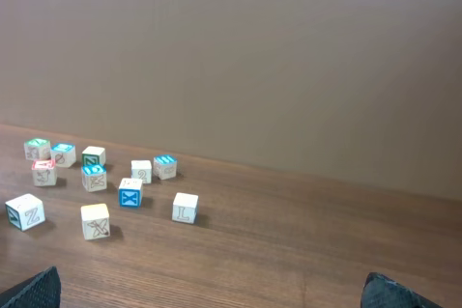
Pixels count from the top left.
- how far ahead along the gripper direction is the blue-faced cube seen at (129, 189)
Use inches. Digits only.
= 12.6
- How far must the end effector move forward until its tips are level with the whitish double block seen at (24, 208), in inches? Digits only.
= 9.7
- My fingers vs the whitish double block seen at (24, 208): how far apart, left to right, in inches?
= 8.8 to the left
